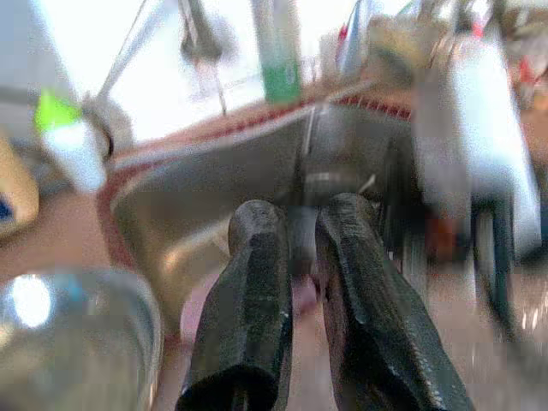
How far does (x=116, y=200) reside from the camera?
0.412 meters

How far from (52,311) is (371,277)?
10.24 inches

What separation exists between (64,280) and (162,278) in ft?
0.659

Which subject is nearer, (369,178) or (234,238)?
(234,238)

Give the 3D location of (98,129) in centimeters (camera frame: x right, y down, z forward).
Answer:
(-24.7, -10.6, 47.5)

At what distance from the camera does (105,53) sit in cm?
45.6

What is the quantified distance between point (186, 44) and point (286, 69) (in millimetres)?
159

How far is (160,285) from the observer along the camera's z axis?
0.427 meters

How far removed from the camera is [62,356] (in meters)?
0.231

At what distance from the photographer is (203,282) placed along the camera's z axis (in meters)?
0.471

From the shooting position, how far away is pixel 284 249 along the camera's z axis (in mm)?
76

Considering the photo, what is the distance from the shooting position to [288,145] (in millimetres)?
561

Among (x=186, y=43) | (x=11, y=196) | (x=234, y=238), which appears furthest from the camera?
(x=186, y=43)

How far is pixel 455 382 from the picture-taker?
0.054 metres

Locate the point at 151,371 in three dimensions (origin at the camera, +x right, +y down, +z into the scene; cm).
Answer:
(-7.6, 10.1, 21.0)

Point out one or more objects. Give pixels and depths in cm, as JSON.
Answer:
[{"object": "sink", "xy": [215, 206], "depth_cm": 53.3}]

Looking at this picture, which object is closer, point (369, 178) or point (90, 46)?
point (90, 46)

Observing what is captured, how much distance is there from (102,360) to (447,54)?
0.552 metres
